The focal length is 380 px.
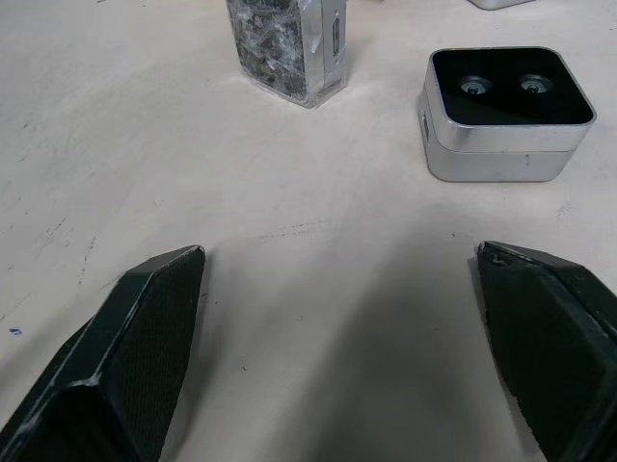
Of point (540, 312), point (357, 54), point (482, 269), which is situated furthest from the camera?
point (357, 54)

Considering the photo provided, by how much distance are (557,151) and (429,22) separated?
9.9 centimetres

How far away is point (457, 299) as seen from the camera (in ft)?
0.320

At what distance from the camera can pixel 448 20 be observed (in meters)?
0.174

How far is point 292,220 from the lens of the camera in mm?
115

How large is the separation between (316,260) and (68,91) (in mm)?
141

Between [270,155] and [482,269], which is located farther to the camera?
[270,155]

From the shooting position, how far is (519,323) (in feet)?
0.249

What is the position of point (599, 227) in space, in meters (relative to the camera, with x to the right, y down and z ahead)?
(0.081, -0.001, 0.104)

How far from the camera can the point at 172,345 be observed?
0.075 m

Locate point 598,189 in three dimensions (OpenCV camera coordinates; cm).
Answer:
(8.7, -1.2, 11.1)

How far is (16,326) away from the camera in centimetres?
10.0

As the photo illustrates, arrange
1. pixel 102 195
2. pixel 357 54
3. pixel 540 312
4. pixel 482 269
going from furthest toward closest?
1. pixel 357 54
2. pixel 102 195
3. pixel 482 269
4. pixel 540 312

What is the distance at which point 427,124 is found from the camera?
0.125 metres

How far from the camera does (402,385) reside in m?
0.086

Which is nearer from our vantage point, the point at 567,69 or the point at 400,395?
the point at 400,395

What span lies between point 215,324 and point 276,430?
3.0cm

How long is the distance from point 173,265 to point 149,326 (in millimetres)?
15

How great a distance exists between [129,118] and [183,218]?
0.061 meters

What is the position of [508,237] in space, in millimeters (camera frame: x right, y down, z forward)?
(57, 2, 106)

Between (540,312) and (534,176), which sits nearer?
(540,312)

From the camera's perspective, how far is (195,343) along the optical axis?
9.4cm

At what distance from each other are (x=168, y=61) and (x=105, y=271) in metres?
0.111
